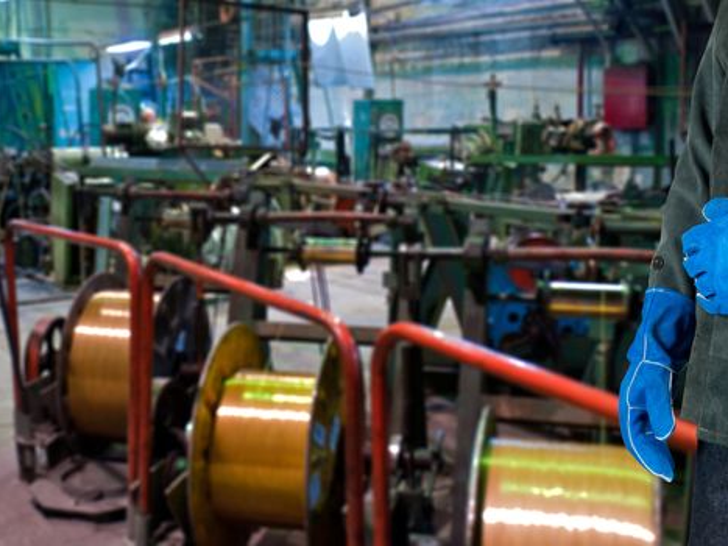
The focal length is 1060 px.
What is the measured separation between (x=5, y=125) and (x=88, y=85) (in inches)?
185

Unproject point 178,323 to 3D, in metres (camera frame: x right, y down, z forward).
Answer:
(-0.93, 0.25, 5.40)

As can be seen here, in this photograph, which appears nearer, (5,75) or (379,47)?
(5,75)

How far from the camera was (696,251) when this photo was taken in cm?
117

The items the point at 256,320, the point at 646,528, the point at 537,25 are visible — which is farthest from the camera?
the point at 537,25

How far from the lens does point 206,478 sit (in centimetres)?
443

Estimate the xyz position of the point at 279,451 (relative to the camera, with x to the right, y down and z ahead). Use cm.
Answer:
(-34, 72, 432)

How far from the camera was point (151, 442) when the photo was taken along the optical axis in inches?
184

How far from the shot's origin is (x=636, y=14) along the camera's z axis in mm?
15622

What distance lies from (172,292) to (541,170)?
9296 millimetres

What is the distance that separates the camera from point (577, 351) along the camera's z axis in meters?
6.21

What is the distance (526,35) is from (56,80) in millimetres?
8003

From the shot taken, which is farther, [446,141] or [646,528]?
[446,141]

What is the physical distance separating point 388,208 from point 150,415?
256 centimetres

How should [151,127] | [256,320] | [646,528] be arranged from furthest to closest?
[151,127], [256,320], [646,528]

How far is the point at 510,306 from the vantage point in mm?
6004

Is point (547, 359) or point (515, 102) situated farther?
point (515, 102)

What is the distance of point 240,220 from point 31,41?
866 cm

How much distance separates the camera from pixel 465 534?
134 inches

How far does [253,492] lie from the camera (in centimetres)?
437

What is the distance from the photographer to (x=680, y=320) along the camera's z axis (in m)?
1.32

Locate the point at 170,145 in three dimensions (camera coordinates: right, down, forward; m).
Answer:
(-2.12, -1.40, 11.84)

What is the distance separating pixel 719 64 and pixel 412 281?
3.06 m
